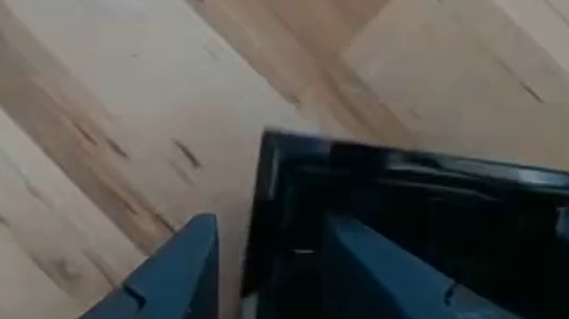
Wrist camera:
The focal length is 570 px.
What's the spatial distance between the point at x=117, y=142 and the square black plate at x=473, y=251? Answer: 7.5 centimeters
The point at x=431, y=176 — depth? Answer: 11.2 centimeters
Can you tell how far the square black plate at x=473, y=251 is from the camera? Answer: 11.3 centimeters
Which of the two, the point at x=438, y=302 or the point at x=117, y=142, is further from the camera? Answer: The point at x=117, y=142
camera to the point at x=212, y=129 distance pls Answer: 11.8 centimeters
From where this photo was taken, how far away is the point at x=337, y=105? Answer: 11.9 centimeters
